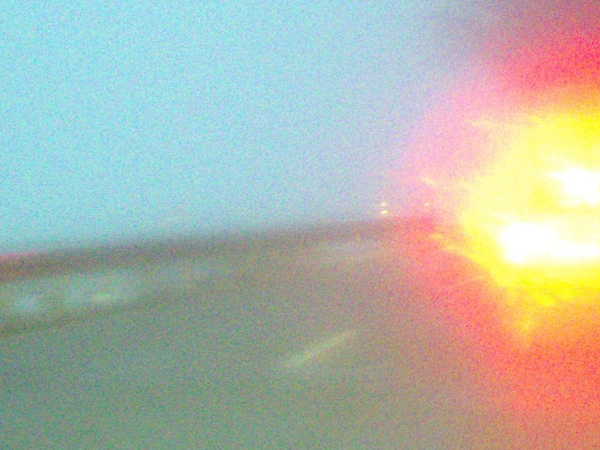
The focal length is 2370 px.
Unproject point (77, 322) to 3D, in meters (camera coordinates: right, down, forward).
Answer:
(-2.19, 0.96, 23.57)

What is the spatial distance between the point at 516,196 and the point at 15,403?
13.6m

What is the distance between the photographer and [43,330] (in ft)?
73.7

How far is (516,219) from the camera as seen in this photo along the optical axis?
27897mm

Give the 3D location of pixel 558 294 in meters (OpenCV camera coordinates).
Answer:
(3.04, 0.81, 27.74)

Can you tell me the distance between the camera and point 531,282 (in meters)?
27.7

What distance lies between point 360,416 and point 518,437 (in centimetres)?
173

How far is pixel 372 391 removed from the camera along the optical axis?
630 inches

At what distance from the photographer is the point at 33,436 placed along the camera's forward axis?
13.5 meters

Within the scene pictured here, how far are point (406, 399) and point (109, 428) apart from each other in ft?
8.07

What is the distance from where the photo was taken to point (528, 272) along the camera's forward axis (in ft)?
91.4

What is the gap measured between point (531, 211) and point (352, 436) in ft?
48.0

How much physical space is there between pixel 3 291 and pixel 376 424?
38.2ft

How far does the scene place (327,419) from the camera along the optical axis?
14.3 m

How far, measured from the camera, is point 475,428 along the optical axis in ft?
45.5

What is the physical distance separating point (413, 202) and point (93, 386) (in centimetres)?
3290

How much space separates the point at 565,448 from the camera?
41.7 feet

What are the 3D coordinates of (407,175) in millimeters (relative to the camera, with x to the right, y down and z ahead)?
(2244, -1015, 49460)
